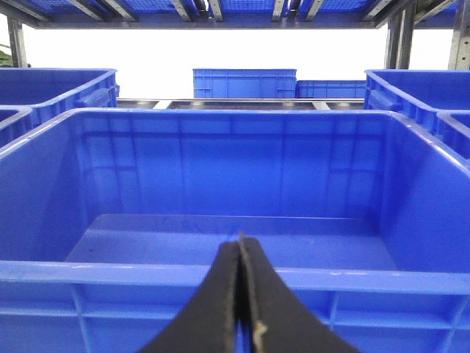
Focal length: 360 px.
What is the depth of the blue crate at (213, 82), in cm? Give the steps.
True span: about 42.1 cm
Edges: (194, 83), (294, 83)
Span in pixels = 294 - 194 = 100 px
Depth = focal length * true span / span in pixels = 360 * 42.1 / 100 = 151.6 cm
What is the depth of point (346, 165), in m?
0.493
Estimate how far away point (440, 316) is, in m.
0.196
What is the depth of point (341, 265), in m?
0.437
